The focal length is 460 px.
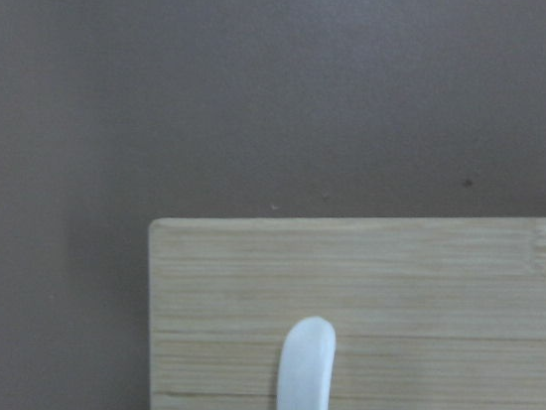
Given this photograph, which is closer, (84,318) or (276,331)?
(276,331)

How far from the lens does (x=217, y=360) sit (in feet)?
0.555

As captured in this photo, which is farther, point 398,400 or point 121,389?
point 121,389

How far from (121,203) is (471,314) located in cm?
14.0

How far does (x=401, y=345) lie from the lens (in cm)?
16.7

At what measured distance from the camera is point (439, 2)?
181mm

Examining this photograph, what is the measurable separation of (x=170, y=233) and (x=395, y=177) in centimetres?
9.0

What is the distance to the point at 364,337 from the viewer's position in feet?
0.548

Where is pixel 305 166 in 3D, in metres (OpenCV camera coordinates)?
(0.013, -0.015, 0.184)

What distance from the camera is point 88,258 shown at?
18.8cm

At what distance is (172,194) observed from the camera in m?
0.186

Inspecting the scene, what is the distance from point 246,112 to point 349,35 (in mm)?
51

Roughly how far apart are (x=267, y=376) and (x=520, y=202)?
118mm

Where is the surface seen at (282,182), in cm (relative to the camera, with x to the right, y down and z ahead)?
(0.4, -0.9, 18.4)

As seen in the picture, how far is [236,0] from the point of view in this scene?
183mm

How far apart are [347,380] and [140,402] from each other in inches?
3.39

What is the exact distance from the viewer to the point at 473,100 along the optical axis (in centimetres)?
18.1

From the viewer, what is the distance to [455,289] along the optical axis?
166 mm

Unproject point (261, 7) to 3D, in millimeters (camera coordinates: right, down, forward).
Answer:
(-5, -79, 183)

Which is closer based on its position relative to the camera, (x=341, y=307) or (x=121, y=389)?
(x=341, y=307)

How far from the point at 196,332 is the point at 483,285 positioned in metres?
0.105
